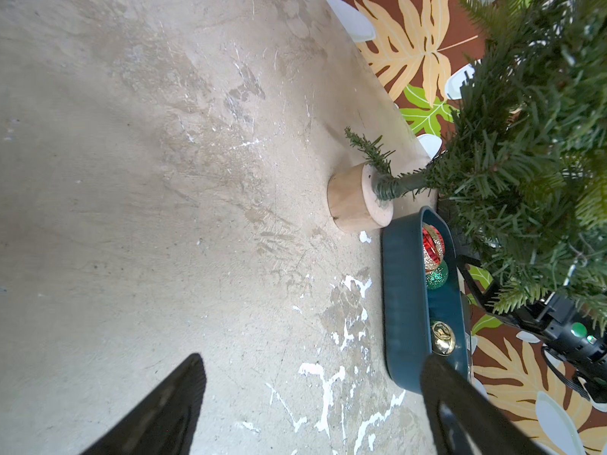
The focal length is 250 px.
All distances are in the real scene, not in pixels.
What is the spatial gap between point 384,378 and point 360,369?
60 millimetres

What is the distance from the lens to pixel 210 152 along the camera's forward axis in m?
0.203

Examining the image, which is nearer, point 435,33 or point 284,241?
point 284,241

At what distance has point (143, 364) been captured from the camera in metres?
0.151

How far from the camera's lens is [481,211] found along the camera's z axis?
182mm

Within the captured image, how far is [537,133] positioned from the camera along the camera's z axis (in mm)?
128

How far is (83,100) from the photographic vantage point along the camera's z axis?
0.493ft

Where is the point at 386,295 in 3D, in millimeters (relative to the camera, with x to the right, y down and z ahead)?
(117, 89, 353)

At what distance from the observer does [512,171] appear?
5.84 inches

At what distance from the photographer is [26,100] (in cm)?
13.4

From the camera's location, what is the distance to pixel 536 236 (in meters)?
0.154

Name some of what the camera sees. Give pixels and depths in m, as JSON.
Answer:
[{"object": "tan pot", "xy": [358, 201], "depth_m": 0.277}]

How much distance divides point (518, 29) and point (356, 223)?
7.76 inches

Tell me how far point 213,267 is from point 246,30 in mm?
221

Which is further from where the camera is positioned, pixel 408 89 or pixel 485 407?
pixel 408 89

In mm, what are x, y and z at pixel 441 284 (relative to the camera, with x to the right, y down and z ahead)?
(235, 90, 421)

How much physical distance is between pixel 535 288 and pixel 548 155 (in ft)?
0.316
